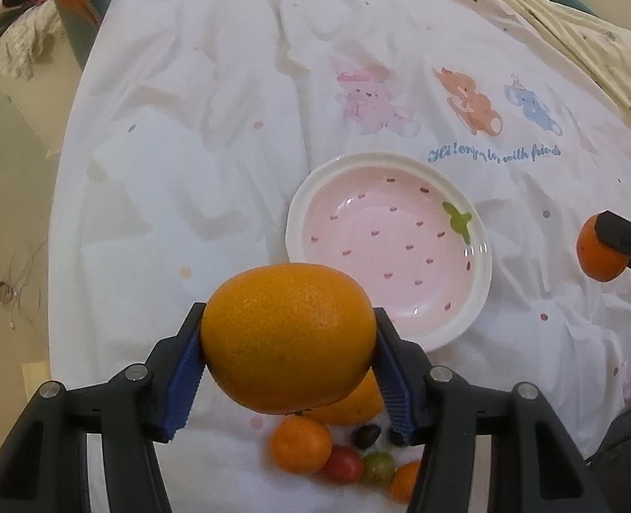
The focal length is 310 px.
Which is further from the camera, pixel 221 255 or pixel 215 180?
pixel 215 180

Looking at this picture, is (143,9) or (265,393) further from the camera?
(143,9)

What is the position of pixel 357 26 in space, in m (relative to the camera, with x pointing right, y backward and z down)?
(0.079, -0.414, -0.376)

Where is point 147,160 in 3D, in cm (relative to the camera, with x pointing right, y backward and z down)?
(-16.1, -26.0, -9.1)

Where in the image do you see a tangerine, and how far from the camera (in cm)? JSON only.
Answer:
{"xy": [299, 445], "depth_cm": 18.3}

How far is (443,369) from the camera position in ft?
0.264

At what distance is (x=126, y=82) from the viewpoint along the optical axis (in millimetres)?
273

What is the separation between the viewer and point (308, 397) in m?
0.089

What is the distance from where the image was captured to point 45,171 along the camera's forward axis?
2.556ft

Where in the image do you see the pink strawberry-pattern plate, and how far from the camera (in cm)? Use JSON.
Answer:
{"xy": [387, 246], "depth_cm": 29.3}

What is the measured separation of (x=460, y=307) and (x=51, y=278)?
0.395 metres

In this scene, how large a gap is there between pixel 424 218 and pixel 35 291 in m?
1.009

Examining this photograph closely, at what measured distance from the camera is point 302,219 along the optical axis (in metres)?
0.268

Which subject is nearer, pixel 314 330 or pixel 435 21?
pixel 314 330

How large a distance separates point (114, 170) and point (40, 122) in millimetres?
681

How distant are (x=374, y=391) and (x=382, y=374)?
116mm

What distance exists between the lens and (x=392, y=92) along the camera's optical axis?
370 millimetres

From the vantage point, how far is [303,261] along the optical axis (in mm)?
253

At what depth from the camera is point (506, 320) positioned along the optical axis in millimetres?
262
